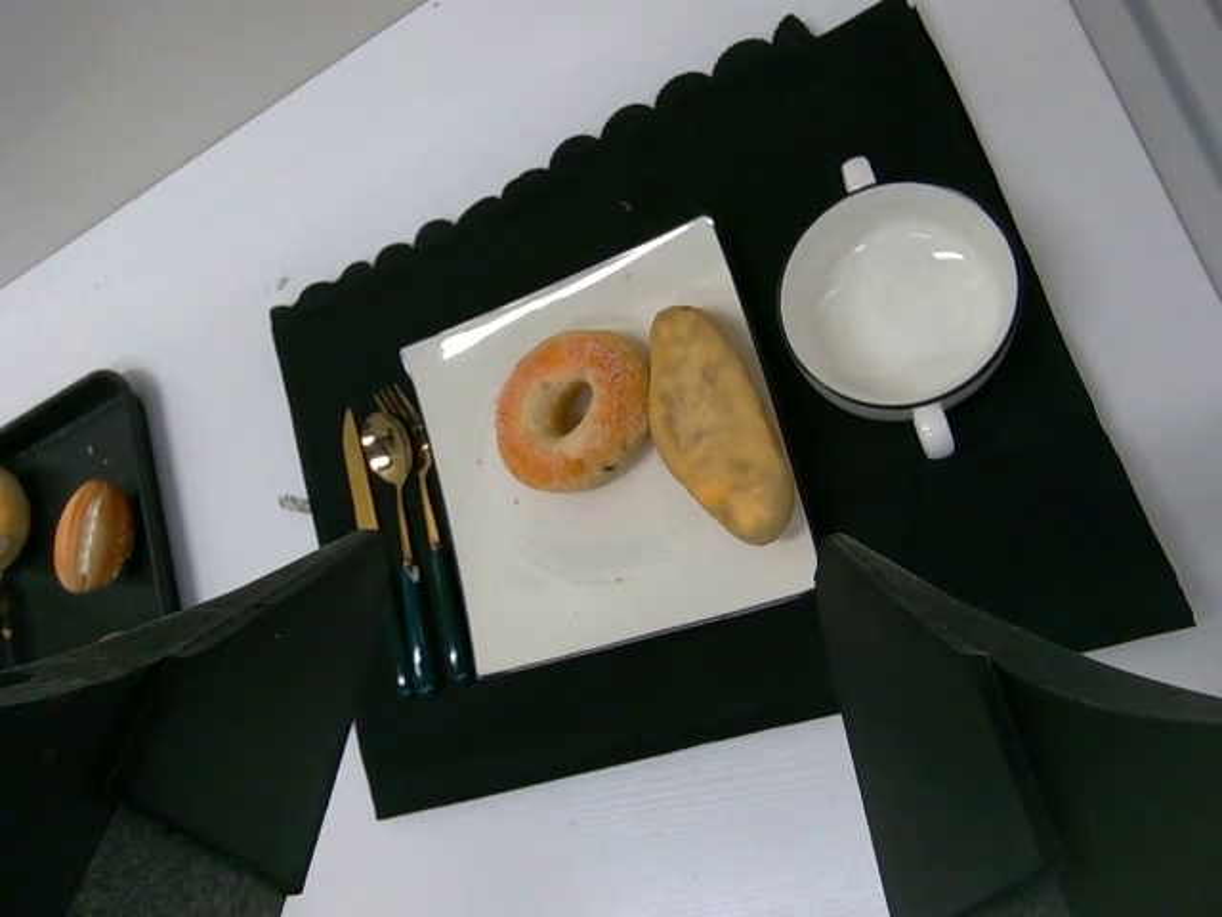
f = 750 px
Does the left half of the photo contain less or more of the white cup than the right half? less
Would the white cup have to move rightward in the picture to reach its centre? no
